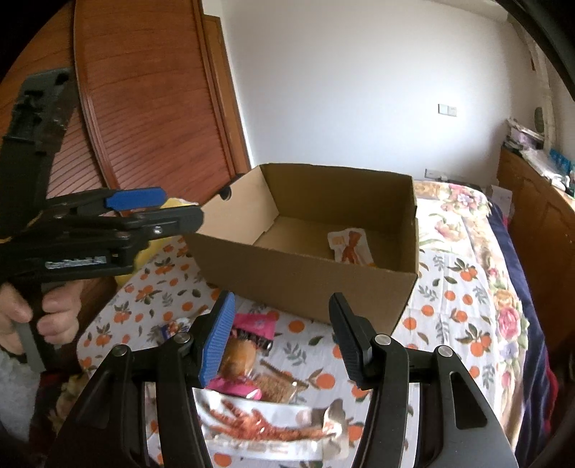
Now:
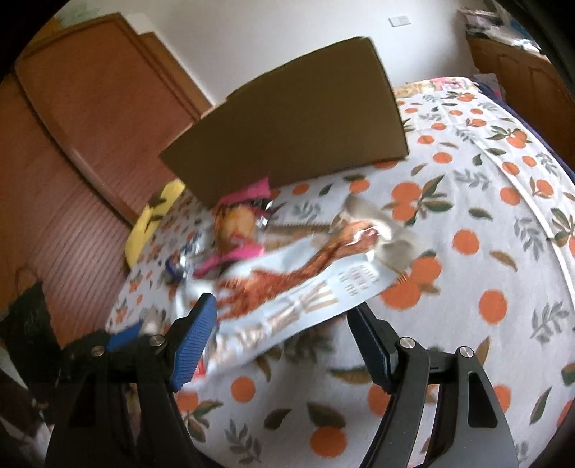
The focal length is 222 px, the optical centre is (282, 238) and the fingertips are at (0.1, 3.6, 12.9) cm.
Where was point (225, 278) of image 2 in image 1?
[232, 403]
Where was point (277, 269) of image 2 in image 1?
[267, 419]
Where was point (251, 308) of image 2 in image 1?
[243, 438]
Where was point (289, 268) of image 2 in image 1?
[273, 422]
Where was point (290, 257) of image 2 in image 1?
[278, 415]
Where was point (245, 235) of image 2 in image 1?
[248, 373]
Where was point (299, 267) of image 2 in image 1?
[280, 426]
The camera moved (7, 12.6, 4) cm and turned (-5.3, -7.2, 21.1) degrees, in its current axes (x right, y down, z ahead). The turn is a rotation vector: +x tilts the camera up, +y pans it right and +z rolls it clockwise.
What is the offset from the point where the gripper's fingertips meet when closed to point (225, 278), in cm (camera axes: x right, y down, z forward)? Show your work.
Match in image 1: (232, 403)
Lens distortion: too large to triangulate
Depth ≈ 14.6 cm
Right of the camera = (x - centre x) · depth / focal length = (225 - 282) · 14.6 / 222 = -3.7 cm
Down from the camera = (y - centre y) · depth / focal length = (278 - 238) · 14.6 / 222 = 2.6 cm
Offset = (right, down, depth) - fingertips = (-3.7, 2.6, 14.6) - (0.1, 3.6, 12.9) = (-3.8, -1.0, 1.7) cm
Between the fingers? no
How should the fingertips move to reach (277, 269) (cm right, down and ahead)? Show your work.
Match in image 1: (267, 419)
Lens distortion: too large to triangulate
Depth ≈ 13.4 cm
Right of the camera = (x - centre x) · depth / focal length = (277 - 282) · 13.4 / 222 = -0.3 cm
Down from the camera = (y - centre y) · depth / focal length = (269 - 238) · 13.4 / 222 = 1.9 cm
Offset = (right, down, depth) - fingertips = (-0.3, 1.9, 13.4) - (0.1, 3.6, 12.9) = (-0.4, -1.7, 0.5) cm
Between the fingers? maybe
